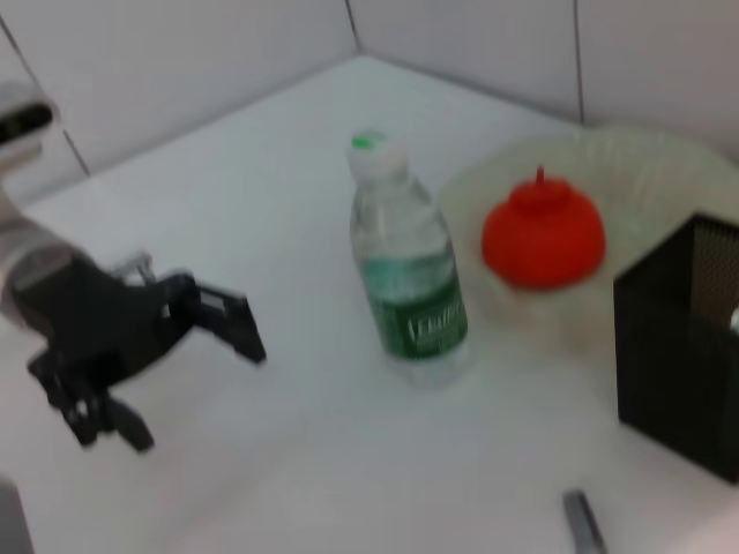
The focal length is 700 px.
When the point at <98, 140> and the point at <597, 47> are compared by camera distance, the farther is the point at <98, 140>.
Comparing the point at <506, 496> with the point at <568, 192>, the object at greater depth is the point at <568, 192>.
A string stretched from the point at <506, 496> to the point at <568, 192> would measure 8.6 in.
